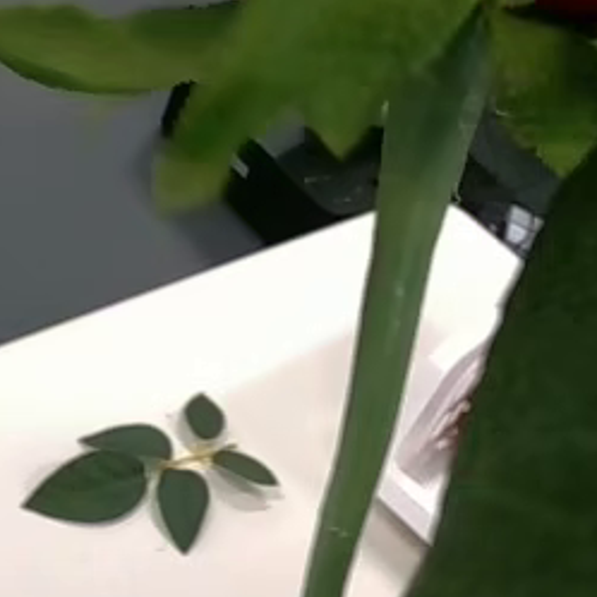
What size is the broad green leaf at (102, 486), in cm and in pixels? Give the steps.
Physical size ~ 6.2 cm
Edges: (41, 486), (145, 486)
Size in the image = 145 - 41 = 104 px
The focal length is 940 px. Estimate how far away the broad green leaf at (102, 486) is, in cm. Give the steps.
Depth = focal length * physical size / size in the image = 940 * 6.2 / 104 = 56.0 cm
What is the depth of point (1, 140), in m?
2.083
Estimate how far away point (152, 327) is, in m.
0.678
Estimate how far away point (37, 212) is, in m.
1.963
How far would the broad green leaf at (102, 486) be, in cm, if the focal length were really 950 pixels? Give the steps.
Depth = focal length * physical size / size in the image = 950 * 6.2 / 104 = 56.6 cm
